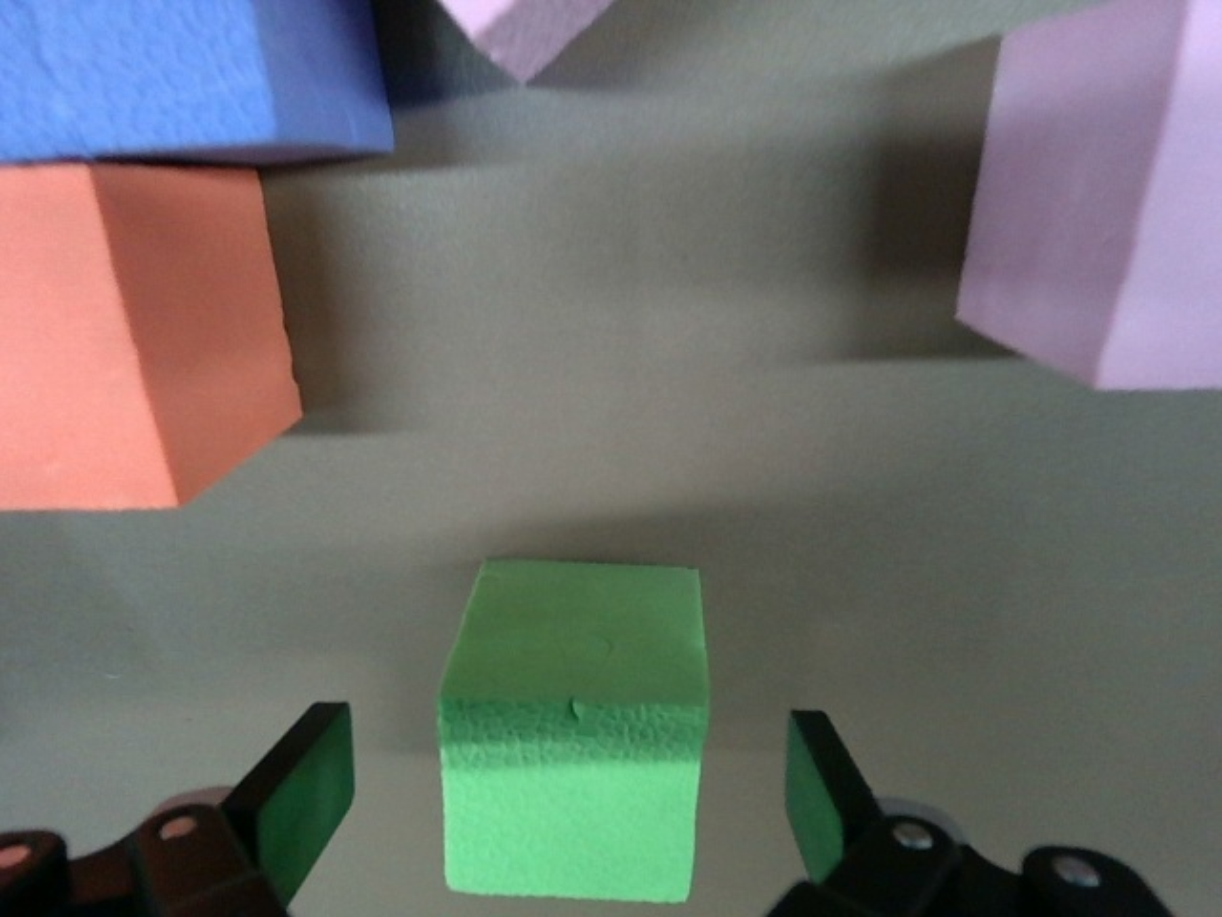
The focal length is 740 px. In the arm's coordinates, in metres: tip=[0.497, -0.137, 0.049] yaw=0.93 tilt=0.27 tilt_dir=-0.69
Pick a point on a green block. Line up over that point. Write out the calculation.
Green block: at (573, 747)
Where the gripper would land: (570, 746)
Offset right in the image ≈ 0.002 m
Offset up in the image ≈ 0.003 m
Image right, in the arm's axes = (cos(yaw), sin(yaw)) = (cos(0.93), sin(0.93)) = (0.598, 0.802)
Image up, in the arm's axes = (-sin(yaw), cos(yaw)) = (-0.802, 0.598)
Move = offset right · image right + offset up · image up = 0.002 · (0.598, 0.802) + 0.003 · (-0.802, 0.598) = (-0.001, 0.003) m
Goal = tip + move = (0.497, -0.137) + (-0.001, 0.003) = (0.496, -0.134) m
Length of the move = √((-0.001)² + 0.003²) = 0.003 m
Lined up before the move (within 0.02 m)? 0.003 < 0.02, so yes
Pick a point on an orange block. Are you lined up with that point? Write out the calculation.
Orange block: at (132, 335)
Where the gripper would land: (570, 746)
Offset right in the image ≈ -0.074 m
Offset up in the image ≈ 0.094 m
Image right, in the arm's axes = (cos(yaw), sin(yaw)) = (cos(0.93), sin(0.93)) = (0.598, 0.802)
Image up, in the arm's axes = (-sin(yaw), cos(yaw)) = (-0.802, 0.598)
Move = offset right · image right + offset up · image up = -0.074 · (0.598, 0.802) + 0.094 · (-0.802, 0.598) = (-0.120, -0.003) m
Goal = tip + move = (0.497, -0.137) + (-0.120, -0.003) = (0.377, -0.140) m
Length of the move = √((-0.120)² + (-0.003)²) = 0.120 m
Lined up (within 0.02 m)? 0.120 ≥ 0.02, so no
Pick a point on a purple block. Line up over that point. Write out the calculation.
Purple block: at (1096, 191)
Where the gripper would land: (570, 746)
Offset right in the image ≈ 0.097 m
Offset up in the image ≈ 0.115 m
Image right, in the arm's axes = (cos(yaw), sin(yaw)) = (cos(0.93), sin(0.93)) = (0.598, 0.802)
Image up, in the arm's axes = (-sin(yaw), cos(yaw)) = (-0.802, 0.598)
Move = offset right · image right + offset up · image up = 0.097 · (0.598, 0.802) + 0.115 · (-0.802, 0.598) = (-0.034, 0.147) m
Goal = tip + move = (0.497, -0.137) + (-0.034, 0.147) = (0.463, 0.010) m
Length of the move = √((-0.034)² + 0.147²) = 0.151 m
Lined up before the move (within 0.02 m)? 0.151 ≥ 0.02, so no
